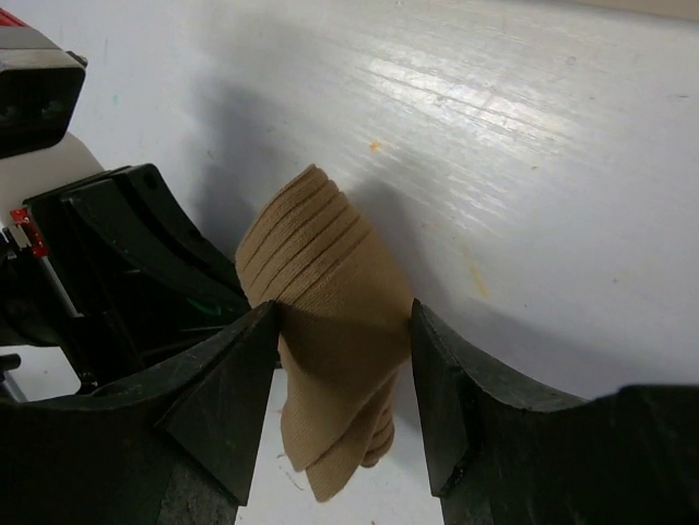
> Along the approach vector, what's the offset from the TCP to the plain tan-brown ribbed fabric sock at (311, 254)? Report lengths in inches. Just the number.
0.6
> lateral offset of the plain tan-brown ribbed fabric sock from the gripper fingers? Report lengths in inches.
left by 0.4
